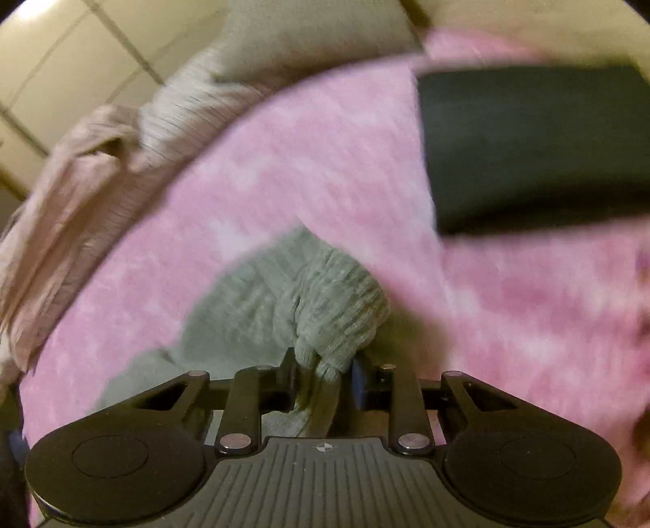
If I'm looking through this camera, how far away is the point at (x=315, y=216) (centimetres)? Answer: The point at (x=315, y=216) sits about 31.5 cm away.
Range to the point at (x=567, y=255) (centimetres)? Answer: Its depth is about 17.4 cm.
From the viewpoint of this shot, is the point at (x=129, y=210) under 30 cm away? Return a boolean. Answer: False
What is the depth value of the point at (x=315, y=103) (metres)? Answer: 0.437 m.
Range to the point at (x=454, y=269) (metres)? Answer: Looks like 0.218 m.
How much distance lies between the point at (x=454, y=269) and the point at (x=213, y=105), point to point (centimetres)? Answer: 50.8 cm or so.
